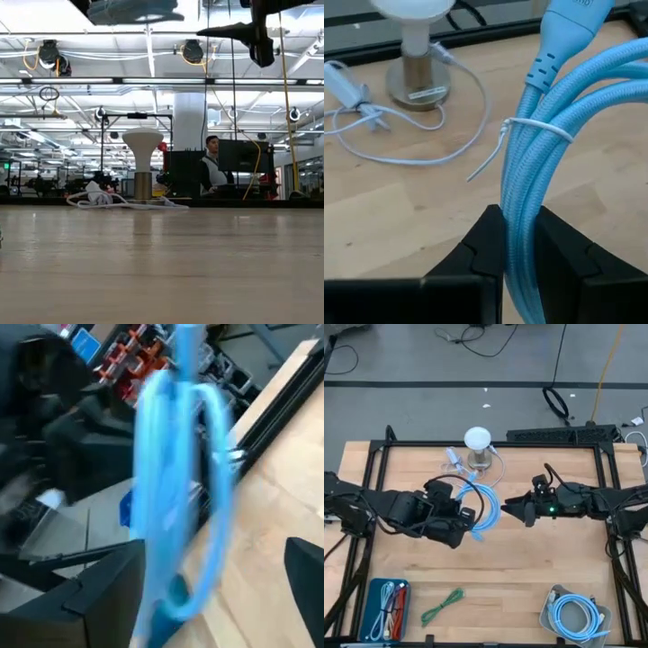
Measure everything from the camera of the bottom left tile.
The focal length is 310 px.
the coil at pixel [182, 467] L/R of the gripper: Left.
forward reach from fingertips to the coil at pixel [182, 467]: 33 mm.
